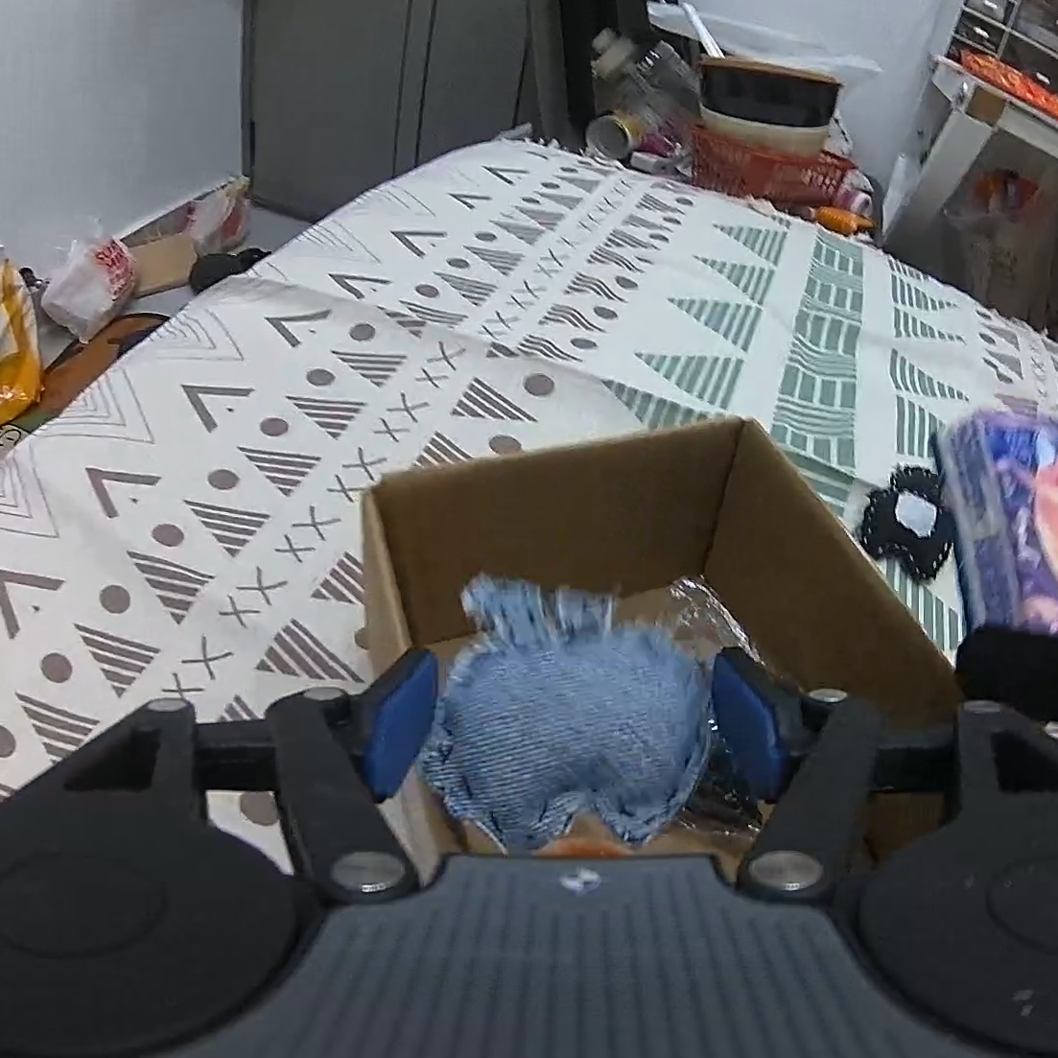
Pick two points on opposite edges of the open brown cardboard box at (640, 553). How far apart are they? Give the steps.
Real size ≈ 17.2 cm
Opposite edges: (364, 524), (883, 579)
Size in the image = √((883 - 364)² + (579 - 524)²) = 522 px
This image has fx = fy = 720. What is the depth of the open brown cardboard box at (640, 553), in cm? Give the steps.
Distance from the camera = focal length · real size / size in the image = 720 · 17.2 / 522 = 23.7 cm
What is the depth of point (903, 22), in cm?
84.5
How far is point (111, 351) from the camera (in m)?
1.05
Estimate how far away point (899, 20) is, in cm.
84.6
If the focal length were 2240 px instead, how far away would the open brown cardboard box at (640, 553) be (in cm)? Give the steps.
Distance from the camera = focal length · real size / size in the image = 2240 · 17.2 / 522 = 73.8 cm
